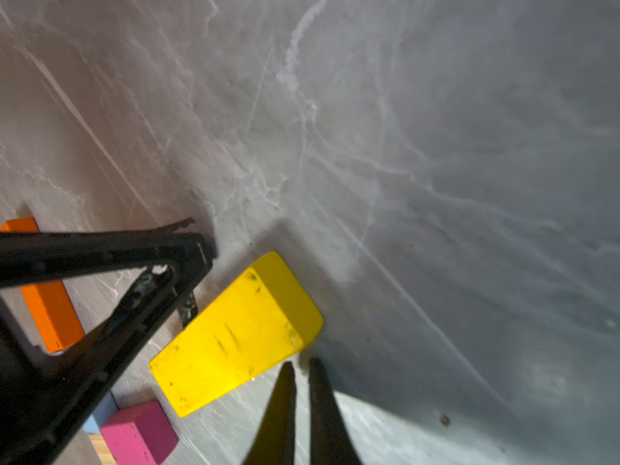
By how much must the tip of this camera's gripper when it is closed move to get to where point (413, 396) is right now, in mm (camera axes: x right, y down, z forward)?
(35, -1, -13)

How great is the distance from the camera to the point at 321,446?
0.208 ft

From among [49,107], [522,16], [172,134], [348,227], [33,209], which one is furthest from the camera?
[33,209]

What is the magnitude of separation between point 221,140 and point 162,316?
6.2 cm

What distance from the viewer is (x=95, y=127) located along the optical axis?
123 mm

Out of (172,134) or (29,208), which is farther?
(29,208)

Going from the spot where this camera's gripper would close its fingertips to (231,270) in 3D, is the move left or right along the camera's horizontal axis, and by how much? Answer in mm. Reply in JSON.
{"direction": "left", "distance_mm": 30}

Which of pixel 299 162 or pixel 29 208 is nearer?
pixel 299 162

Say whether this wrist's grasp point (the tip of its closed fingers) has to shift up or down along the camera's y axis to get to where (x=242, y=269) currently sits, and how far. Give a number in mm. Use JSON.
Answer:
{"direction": "up", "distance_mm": 35}

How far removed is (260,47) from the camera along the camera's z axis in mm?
78

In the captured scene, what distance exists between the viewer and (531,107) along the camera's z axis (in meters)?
0.056

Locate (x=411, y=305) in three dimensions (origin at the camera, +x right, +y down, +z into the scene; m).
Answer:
(0.029, 0.020, 0.077)

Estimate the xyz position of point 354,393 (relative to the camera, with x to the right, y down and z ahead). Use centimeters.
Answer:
(1.6, 5.2, 9.3)

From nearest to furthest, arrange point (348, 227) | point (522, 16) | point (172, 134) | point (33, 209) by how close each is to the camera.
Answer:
point (522, 16)
point (348, 227)
point (172, 134)
point (33, 209)

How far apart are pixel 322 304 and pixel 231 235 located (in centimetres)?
4.2

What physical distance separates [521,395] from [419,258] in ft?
0.136

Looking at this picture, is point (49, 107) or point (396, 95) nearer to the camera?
point (396, 95)

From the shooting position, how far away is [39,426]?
2.67 inches

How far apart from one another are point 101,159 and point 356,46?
0.131 metres

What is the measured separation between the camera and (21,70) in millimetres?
140

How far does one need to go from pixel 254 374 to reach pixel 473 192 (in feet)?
0.276

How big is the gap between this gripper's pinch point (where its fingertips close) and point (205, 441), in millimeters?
97

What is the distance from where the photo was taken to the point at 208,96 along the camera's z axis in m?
0.090

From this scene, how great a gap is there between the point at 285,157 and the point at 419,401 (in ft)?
0.272

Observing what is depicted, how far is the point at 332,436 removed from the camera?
6.3 cm

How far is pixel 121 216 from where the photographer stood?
131 millimetres

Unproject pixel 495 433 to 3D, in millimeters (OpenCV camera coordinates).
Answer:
(52, 53, 76)
